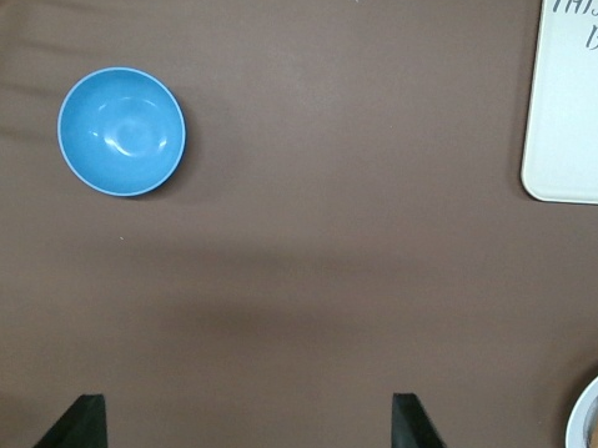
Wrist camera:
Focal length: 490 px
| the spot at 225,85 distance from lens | 0.550 m. |
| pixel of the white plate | 579,428 |
